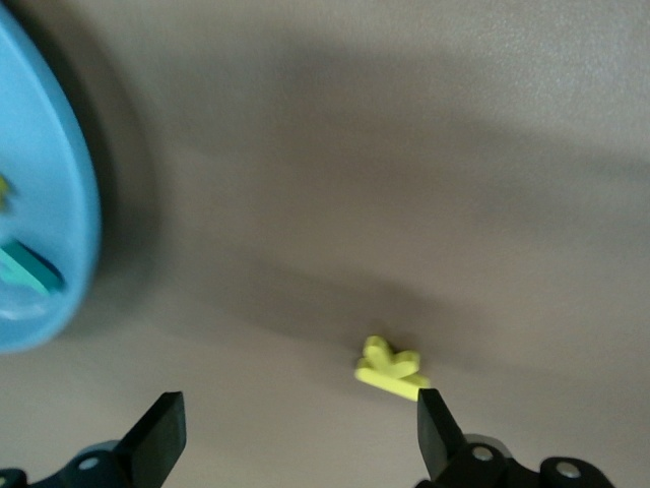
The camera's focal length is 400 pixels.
Q1. fingers to the blue plate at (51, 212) how far
A rough figure will do.
A1. Distance is 15cm.

